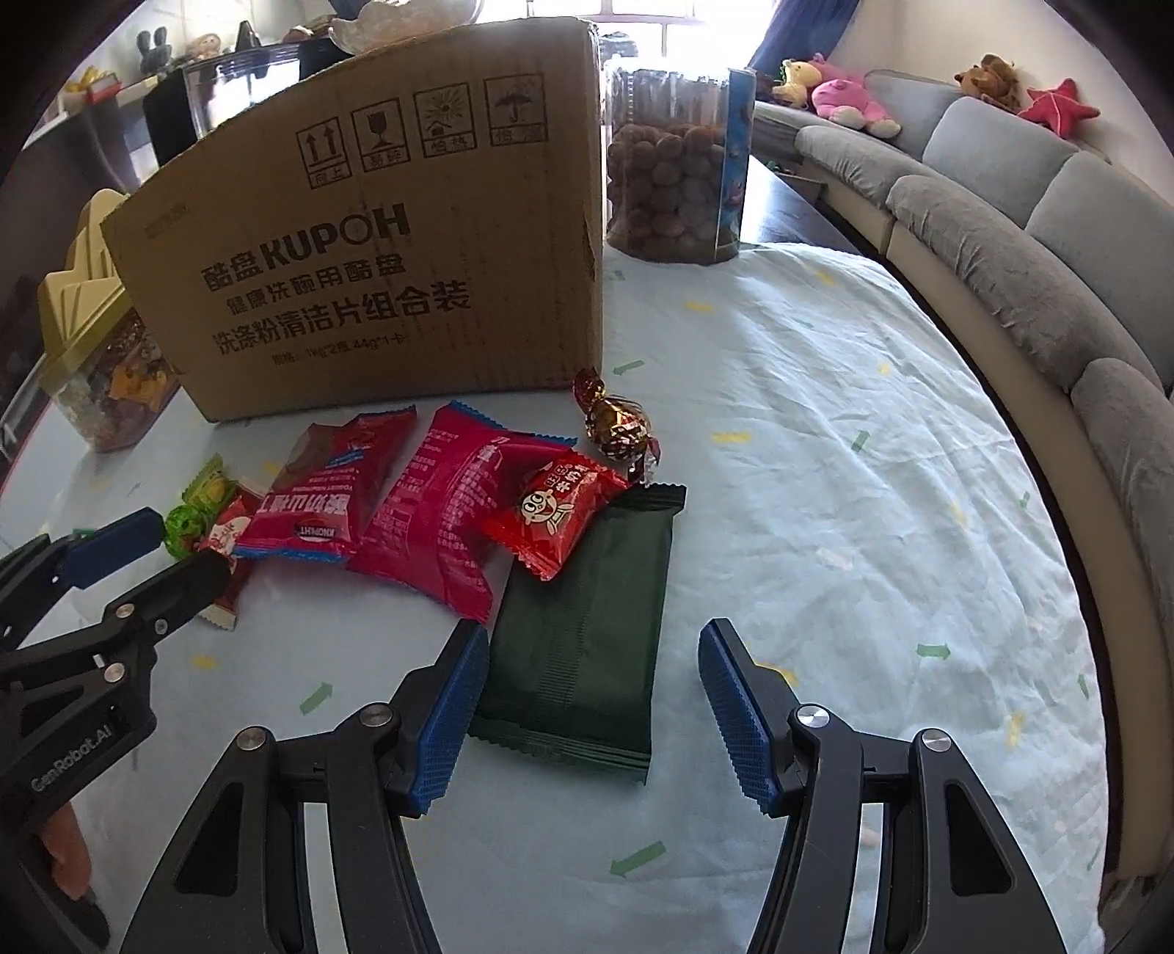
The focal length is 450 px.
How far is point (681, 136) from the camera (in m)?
0.196
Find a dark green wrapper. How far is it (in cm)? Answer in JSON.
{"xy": [572, 650], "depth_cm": 11.9}
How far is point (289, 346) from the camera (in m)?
0.157
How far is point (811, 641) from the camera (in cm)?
12.5
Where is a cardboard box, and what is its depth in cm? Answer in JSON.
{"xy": [393, 227], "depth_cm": 12.0}
